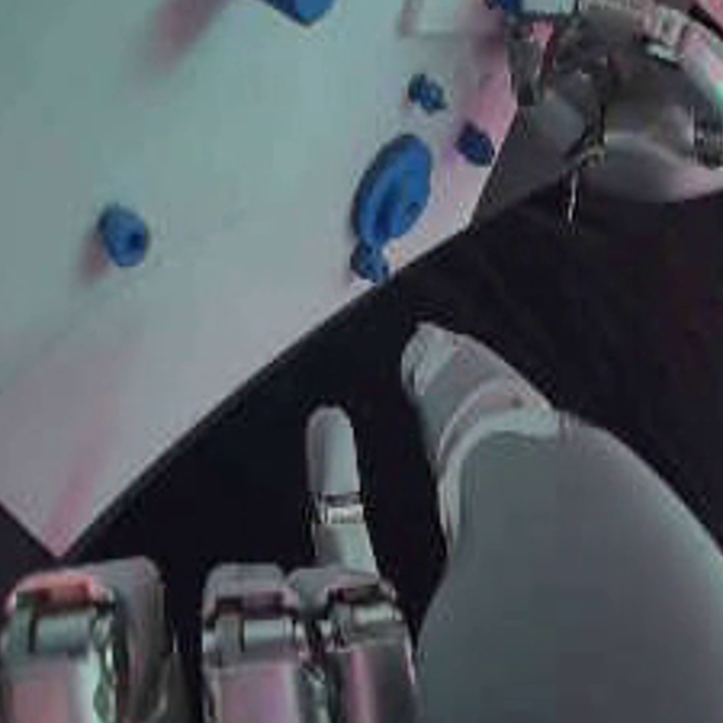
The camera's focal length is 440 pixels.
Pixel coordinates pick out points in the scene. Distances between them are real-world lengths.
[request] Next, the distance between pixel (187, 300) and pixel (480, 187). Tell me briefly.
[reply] The straight-line distance between pixel (187, 300) and pixel (480, 187) is 27.7 cm.
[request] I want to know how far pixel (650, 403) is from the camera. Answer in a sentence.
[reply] In this image, the depth of pixel (650, 403) is roughly 86.5 cm.
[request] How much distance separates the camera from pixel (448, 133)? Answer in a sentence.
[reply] The distance from the camera to pixel (448, 133) comes out to 28.1 cm.
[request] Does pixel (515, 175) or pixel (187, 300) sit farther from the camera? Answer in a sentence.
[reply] Ranking pixel (515, 175) and pixel (187, 300) by depth, the farther comes out as pixel (515, 175).
